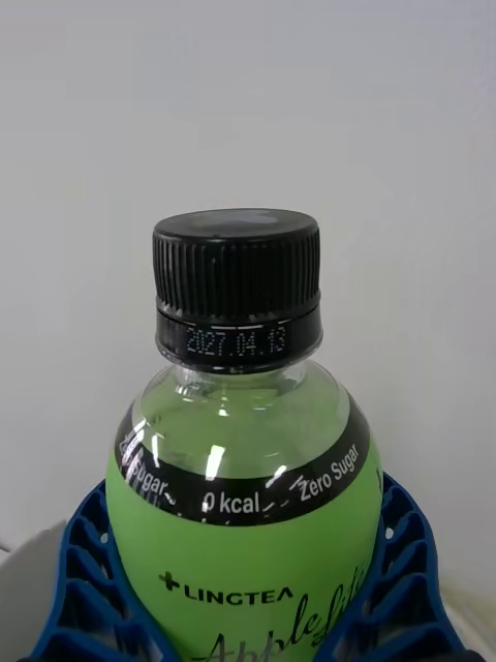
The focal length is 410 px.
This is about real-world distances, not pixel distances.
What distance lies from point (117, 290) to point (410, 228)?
21.1 cm

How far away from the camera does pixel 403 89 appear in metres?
0.215

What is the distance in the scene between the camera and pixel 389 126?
0.220 metres

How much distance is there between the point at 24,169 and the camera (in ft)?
1.020

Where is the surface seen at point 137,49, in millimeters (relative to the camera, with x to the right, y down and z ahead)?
(-66, -177, 250)

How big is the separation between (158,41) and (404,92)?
0.150 meters

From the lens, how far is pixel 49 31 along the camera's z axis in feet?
0.878

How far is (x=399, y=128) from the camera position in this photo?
219mm

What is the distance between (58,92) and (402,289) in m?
0.263

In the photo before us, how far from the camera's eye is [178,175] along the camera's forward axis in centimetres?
27.1

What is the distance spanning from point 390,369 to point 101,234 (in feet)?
0.734

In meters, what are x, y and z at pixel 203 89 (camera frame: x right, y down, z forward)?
(-0.025, -0.150, 0.247)

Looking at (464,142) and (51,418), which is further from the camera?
(51,418)

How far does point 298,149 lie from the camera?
23.9 centimetres

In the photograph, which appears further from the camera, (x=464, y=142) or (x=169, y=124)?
(x=169, y=124)

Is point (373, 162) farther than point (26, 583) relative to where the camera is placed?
No

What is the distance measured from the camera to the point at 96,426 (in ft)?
1.269

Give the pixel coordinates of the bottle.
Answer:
(243, 517)
